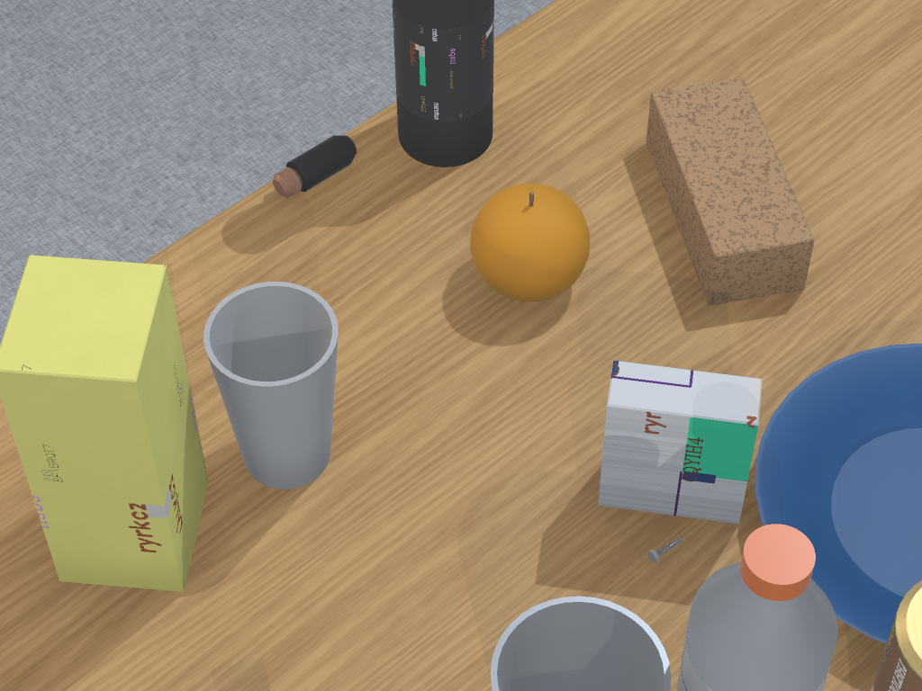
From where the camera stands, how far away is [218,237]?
116.9 centimetres

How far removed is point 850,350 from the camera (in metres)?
1.112

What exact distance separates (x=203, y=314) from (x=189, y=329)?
0.014 m

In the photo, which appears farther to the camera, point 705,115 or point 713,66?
point 713,66

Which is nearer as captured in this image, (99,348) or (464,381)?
(99,348)

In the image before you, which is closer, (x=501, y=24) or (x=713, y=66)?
(x=713, y=66)

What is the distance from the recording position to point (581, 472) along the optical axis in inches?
41.75

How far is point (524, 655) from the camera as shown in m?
0.906

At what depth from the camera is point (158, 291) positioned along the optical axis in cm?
90.4

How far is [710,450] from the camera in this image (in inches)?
38.98

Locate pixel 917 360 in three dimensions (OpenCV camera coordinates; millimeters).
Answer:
(255, 8, 1081)

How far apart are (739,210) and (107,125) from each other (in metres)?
1.429

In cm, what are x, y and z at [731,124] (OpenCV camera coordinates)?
(16.3, -13.3, 116.2)

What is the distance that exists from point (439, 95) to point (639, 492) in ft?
0.926

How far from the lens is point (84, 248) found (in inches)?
89.51

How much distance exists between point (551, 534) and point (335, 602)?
0.399 ft

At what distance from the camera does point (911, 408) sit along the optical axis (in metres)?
1.076
